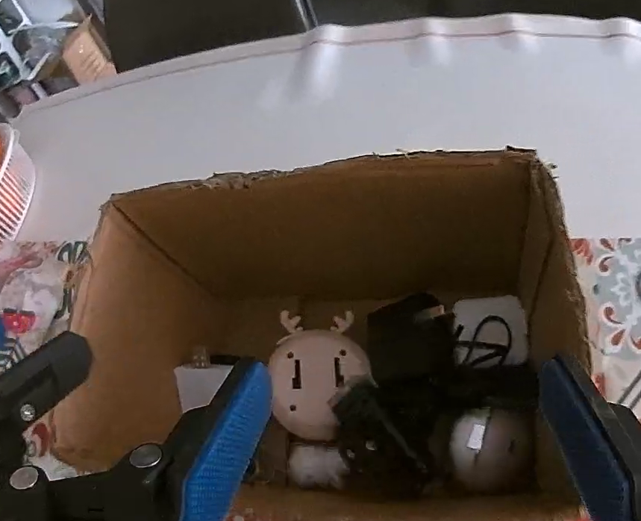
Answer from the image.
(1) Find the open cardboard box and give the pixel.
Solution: 322,213
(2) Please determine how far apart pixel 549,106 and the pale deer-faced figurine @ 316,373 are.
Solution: 31.2 centimeters
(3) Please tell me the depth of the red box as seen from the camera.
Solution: Not in this picture
